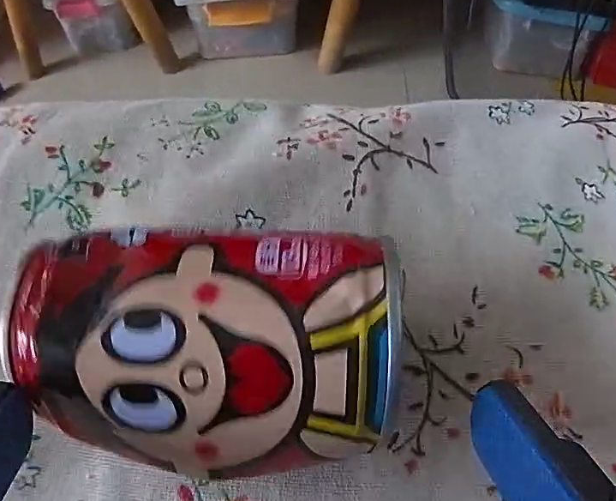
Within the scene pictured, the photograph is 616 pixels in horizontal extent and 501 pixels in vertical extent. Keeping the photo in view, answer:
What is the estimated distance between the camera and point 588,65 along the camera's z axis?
63.8 centimetres

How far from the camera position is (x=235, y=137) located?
180mm

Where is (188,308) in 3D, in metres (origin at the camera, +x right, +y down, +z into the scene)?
(-0.022, 0.011, 0.097)

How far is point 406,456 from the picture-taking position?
127 millimetres

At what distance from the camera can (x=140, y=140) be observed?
17.9 centimetres

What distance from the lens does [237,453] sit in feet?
0.321

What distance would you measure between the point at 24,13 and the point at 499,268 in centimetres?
72.8

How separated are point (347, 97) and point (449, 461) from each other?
609mm

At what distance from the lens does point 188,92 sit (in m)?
0.688

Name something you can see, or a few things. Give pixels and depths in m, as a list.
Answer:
- red cartoon can (203, 348): 0.094 m

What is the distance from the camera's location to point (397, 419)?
13.3cm

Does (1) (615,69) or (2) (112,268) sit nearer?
(2) (112,268)

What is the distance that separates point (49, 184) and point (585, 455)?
0.579 feet

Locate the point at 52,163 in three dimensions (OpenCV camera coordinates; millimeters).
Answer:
(-91, -31, 172)

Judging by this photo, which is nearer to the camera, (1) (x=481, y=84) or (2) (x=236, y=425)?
(2) (x=236, y=425)

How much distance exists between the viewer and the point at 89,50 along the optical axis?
0.723 m

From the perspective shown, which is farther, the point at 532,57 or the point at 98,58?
the point at 98,58

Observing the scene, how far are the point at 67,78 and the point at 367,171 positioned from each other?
707 mm
